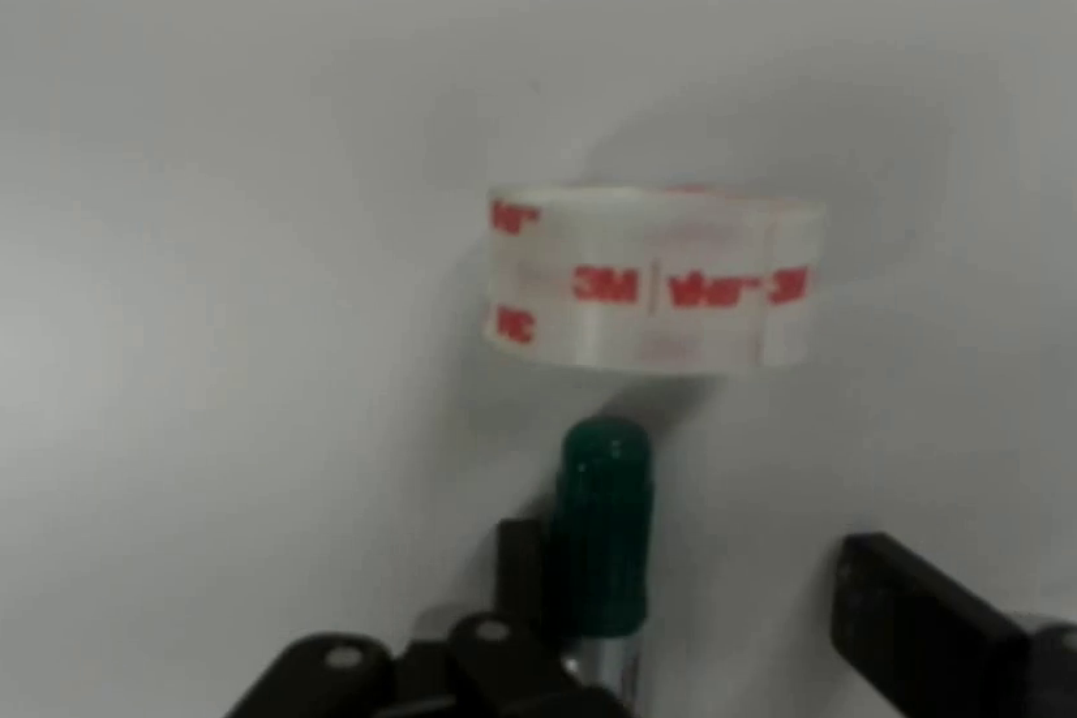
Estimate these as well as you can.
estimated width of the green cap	16 millimeters
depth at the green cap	153 millimeters
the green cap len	36 millimeters
